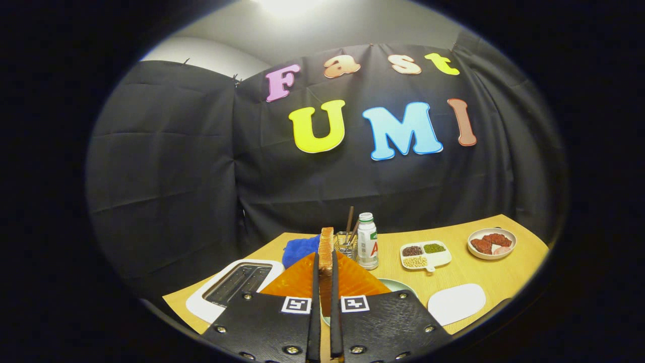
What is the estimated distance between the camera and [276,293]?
7.2 centimetres

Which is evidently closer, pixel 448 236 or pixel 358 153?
pixel 448 236

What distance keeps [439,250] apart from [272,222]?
890 millimetres

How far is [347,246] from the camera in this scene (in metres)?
0.49

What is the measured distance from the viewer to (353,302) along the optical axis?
0.06 metres

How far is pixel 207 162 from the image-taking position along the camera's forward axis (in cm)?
76.4

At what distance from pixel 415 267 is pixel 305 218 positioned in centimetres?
63.8

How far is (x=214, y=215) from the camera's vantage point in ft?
2.60

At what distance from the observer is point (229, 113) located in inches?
34.90

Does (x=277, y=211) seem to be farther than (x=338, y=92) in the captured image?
Yes

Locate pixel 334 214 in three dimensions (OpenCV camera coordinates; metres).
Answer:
(0.034, 0.154, 0.823)

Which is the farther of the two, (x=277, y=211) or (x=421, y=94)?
(x=277, y=211)

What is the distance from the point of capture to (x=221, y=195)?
2.818ft

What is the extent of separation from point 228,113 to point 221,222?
82.8 centimetres

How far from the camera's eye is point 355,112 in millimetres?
736

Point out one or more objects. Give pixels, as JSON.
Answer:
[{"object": "counter", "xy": [468, 278]}, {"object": "upright bread slice", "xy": [326, 248]}]

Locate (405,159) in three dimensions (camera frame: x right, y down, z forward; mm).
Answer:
(357, -151, 683)

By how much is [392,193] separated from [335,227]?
0.34 metres
